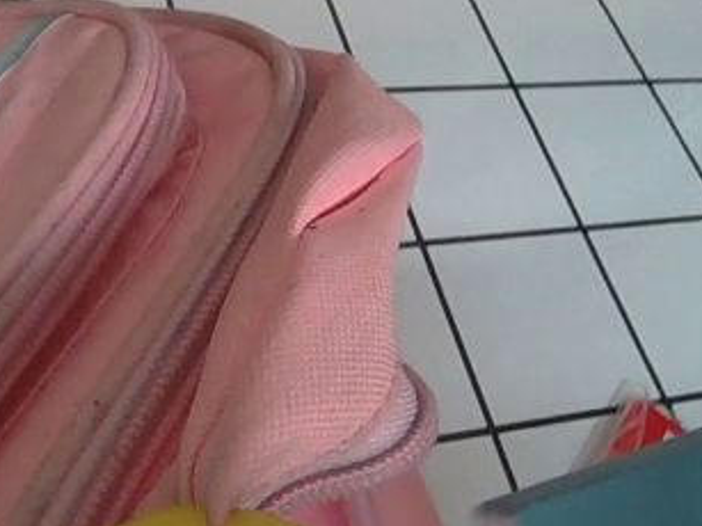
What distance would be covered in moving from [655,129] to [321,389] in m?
0.524

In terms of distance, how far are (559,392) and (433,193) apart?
0.119 meters

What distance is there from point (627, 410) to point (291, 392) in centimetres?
39.3

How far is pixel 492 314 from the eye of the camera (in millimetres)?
470

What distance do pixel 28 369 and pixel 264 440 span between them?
0.187 ft

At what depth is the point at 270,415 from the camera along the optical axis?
0.098 m

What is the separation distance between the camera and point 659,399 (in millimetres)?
478

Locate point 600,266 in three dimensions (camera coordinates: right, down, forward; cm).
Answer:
(13.1, 0.1, 51.3)

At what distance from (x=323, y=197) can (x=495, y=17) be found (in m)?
0.499

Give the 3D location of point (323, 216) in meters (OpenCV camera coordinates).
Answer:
(-0.004, -0.006, 0.120)

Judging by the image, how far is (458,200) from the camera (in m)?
0.500

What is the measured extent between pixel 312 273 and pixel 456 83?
452mm

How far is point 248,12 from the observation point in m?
0.517

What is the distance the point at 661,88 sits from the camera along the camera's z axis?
606mm

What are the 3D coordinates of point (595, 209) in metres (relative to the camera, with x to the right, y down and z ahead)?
(0.134, -0.031, 0.531)

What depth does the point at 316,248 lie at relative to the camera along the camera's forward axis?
115 millimetres

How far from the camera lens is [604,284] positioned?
1.656ft

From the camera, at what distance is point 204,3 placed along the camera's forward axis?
510 mm
